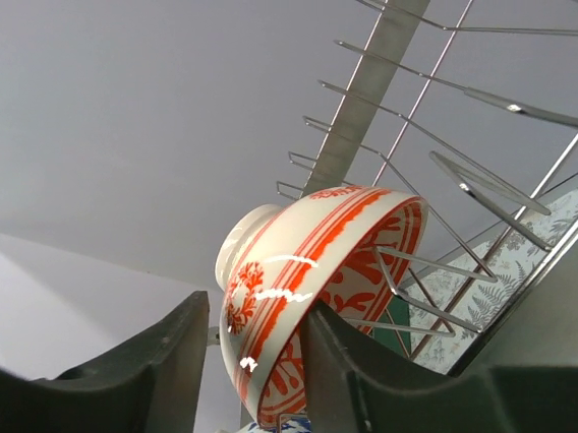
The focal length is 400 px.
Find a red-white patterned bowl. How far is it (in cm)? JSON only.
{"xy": [291, 256], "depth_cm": 12.6}
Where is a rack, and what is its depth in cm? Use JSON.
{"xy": [400, 15], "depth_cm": 28.0}
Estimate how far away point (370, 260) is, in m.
0.187
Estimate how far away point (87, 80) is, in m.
0.561
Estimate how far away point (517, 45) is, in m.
0.403
